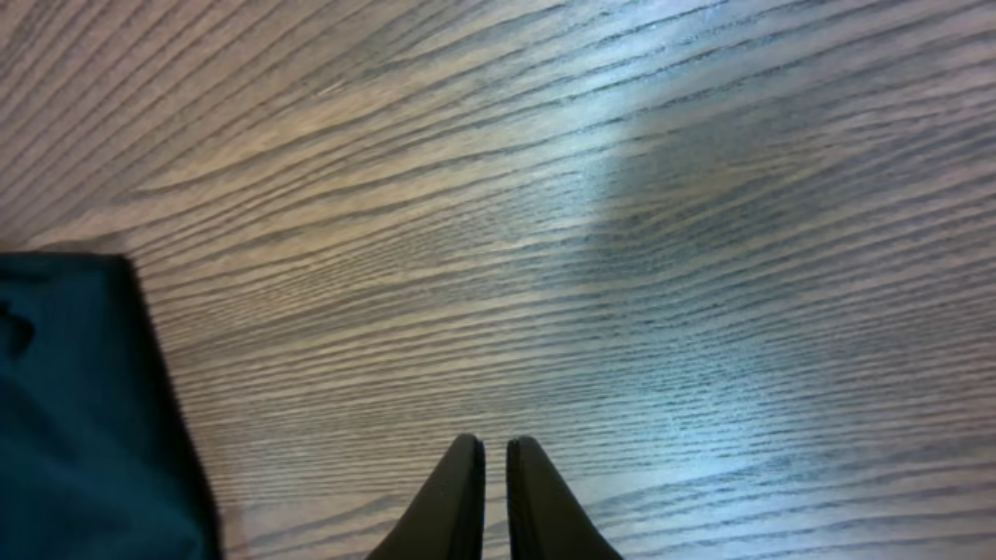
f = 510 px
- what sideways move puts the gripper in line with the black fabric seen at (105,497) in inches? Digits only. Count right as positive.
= -9
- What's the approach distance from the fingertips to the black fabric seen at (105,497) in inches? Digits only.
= 5
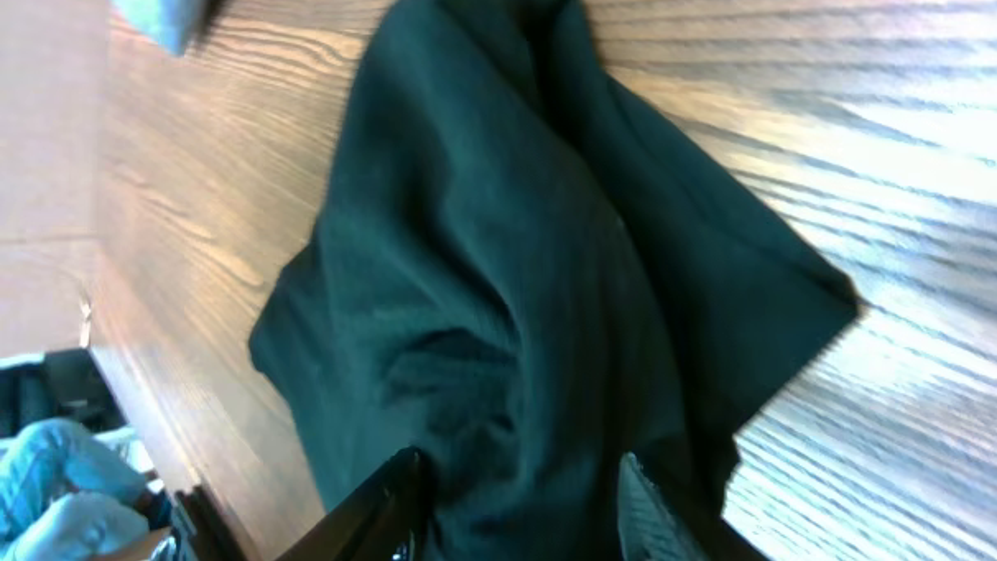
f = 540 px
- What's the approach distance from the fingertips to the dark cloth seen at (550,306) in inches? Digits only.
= 2
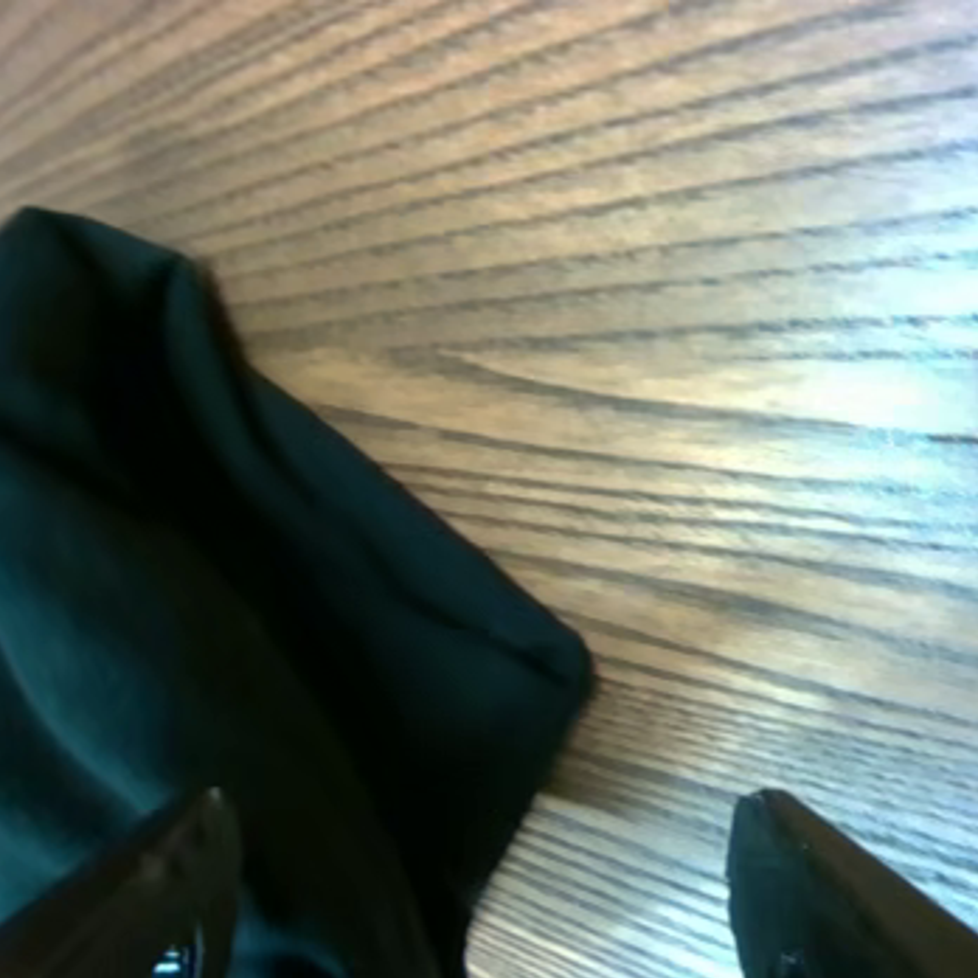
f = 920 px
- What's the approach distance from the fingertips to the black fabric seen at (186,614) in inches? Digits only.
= 3
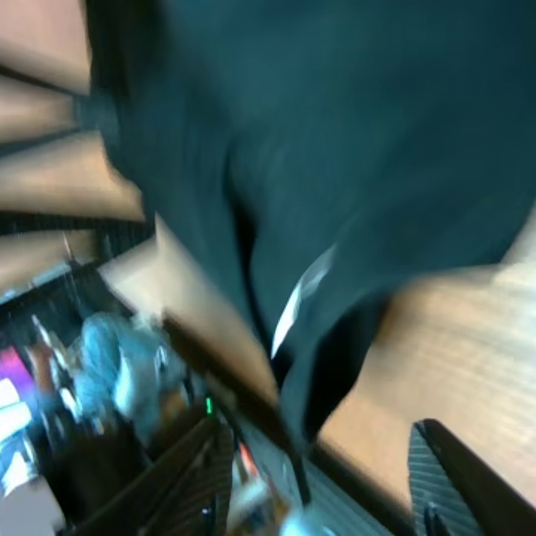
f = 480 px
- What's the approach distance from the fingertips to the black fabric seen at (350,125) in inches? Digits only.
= 3
